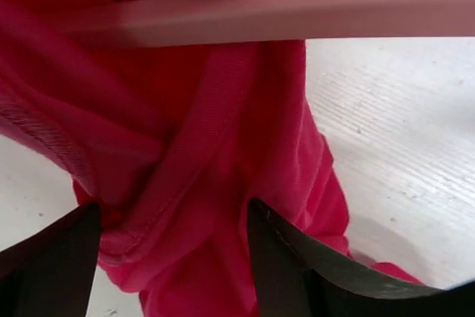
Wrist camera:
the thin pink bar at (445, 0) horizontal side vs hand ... Right
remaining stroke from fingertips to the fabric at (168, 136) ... 0.8 cm
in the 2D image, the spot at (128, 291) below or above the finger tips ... Below
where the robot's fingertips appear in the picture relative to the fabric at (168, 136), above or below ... Below
